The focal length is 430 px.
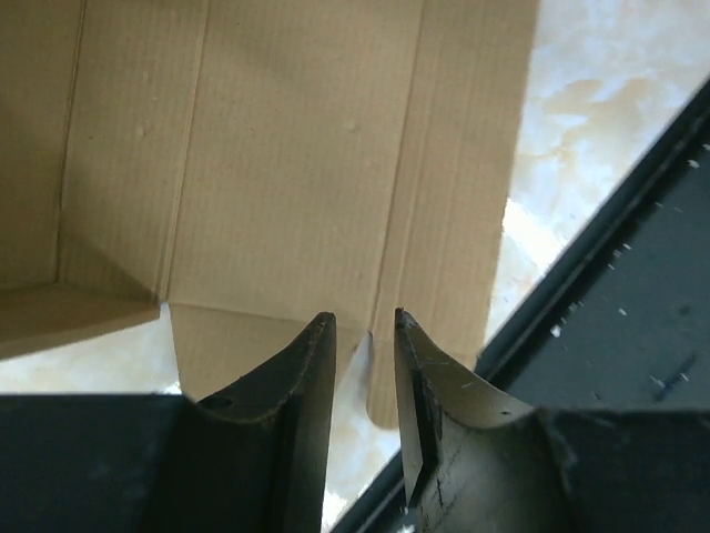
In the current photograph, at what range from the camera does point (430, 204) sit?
0.192 meters

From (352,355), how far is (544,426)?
6.54 inches

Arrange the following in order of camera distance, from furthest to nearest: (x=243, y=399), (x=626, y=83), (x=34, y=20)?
1. (x=626, y=83)
2. (x=34, y=20)
3. (x=243, y=399)

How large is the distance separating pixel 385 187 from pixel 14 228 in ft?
0.525

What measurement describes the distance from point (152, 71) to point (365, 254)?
0.120 meters

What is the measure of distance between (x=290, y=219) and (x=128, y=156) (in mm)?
74

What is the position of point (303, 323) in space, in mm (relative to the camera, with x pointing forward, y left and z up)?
(193, 25, -25)

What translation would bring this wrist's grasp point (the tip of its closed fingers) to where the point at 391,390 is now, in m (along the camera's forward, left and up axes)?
(0.049, -0.013, -0.037)

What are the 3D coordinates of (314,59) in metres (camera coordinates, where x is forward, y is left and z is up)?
(0.186, 0.020, 0.089)

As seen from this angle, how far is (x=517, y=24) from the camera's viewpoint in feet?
0.630

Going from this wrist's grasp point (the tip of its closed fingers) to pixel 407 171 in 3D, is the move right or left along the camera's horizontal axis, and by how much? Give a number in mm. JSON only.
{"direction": "right", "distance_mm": 20}

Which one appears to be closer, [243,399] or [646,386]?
[243,399]

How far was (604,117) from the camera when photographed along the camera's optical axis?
7.85 inches

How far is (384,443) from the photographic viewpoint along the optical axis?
0.202m

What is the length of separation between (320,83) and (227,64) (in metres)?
0.040

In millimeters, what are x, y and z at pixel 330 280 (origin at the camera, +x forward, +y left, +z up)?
(193, 14, -6)

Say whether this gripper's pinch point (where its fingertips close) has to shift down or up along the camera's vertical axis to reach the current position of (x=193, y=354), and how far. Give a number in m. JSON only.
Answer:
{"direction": "down", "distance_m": 0.020}

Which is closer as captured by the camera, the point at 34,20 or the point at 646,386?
the point at 34,20

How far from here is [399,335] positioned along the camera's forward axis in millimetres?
121

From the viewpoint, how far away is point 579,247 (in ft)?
0.666

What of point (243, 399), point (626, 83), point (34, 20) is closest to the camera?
point (243, 399)

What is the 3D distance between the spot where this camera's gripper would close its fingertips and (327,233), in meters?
0.056

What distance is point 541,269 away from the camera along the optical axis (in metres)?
0.202

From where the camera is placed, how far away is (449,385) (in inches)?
3.29

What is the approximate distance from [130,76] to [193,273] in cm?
8.8

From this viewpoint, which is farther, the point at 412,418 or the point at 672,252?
the point at 672,252

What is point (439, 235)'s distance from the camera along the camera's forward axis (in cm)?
19.3
